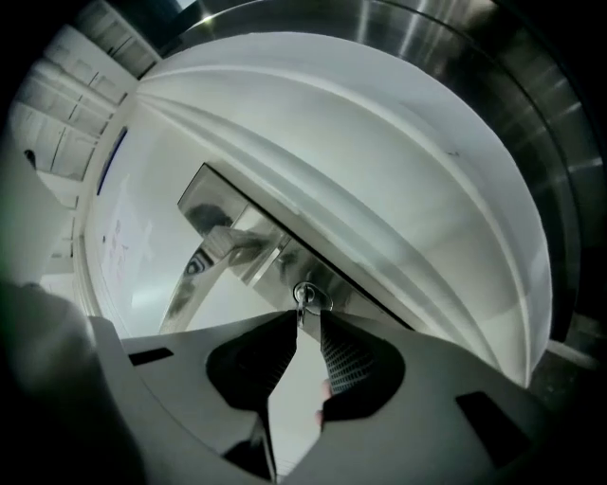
How far is the lock plate near (334, 285) from me, looking through this camera? Answer in a sentence.
Answer:
By my estimate, the lock plate near (334, 285) is 122mm from the camera.
Which one is farther, camera-wise: the key near (303, 295) or the point at (237, 303)? Answer in a sentence.
Answer:
Seen from the camera, of the key near (303, 295) and the point at (237, 303) the further one is the point at (237, 303).
Is the separation between the point at (251, 134) and the camera under 80mm? True or false?
Answer:
false
